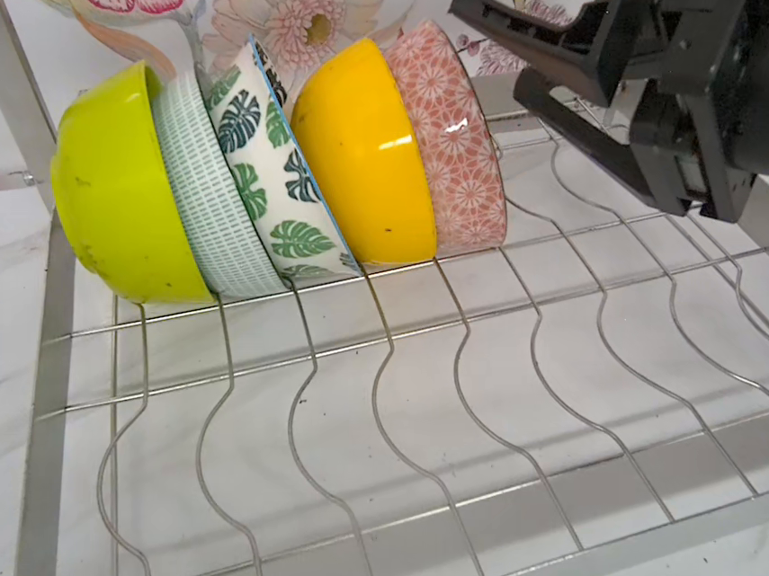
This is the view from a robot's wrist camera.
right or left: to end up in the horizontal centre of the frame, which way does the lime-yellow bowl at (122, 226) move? right
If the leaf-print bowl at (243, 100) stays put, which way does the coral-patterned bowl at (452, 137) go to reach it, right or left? left
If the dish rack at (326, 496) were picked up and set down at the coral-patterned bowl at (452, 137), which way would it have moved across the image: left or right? right
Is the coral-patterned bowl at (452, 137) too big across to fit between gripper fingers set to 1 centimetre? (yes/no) Yes
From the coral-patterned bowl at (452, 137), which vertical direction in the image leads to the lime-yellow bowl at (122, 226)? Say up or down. down
